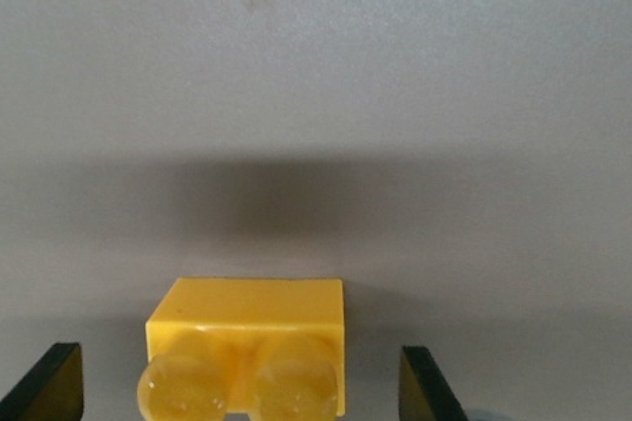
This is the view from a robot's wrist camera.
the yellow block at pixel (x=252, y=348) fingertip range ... 0.004 m.
